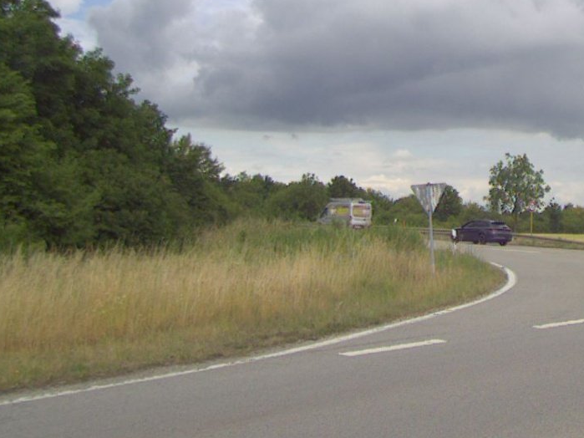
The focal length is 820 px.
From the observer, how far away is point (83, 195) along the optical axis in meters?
24.5

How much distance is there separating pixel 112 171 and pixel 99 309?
16.4 metres

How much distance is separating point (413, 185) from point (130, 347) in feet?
33.6

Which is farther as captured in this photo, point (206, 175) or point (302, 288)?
point (206, 175)

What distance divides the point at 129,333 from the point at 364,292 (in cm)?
601

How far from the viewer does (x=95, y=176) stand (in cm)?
2659

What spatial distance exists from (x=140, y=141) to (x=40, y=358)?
94.3 feet

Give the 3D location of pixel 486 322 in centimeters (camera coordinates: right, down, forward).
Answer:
(266, 137, 1101)

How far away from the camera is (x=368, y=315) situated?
12254 millimetres

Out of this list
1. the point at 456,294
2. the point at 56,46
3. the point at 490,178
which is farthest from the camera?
the point at 490,178

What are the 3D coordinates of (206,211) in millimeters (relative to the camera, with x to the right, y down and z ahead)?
(-3762, -349, 39583)

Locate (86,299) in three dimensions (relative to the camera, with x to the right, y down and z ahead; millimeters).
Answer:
(-2928, 1134, 12911)

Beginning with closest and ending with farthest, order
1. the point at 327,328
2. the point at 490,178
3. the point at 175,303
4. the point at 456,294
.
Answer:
the point at 327,328 → the point at 175,303 → the point at 456,294 → the point at 490,178

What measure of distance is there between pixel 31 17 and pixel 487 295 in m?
17.5

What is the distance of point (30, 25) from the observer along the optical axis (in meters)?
26.3

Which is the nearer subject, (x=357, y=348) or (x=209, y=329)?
(x=357, y=348)

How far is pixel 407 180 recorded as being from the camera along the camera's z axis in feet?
62.3

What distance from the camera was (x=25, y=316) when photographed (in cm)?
1134

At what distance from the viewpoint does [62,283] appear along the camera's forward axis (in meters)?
13.8

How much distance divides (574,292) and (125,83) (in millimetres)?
20912

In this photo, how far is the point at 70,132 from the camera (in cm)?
2887

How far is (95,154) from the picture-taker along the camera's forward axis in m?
28.3

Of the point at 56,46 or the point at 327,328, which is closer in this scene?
the point at 327,328
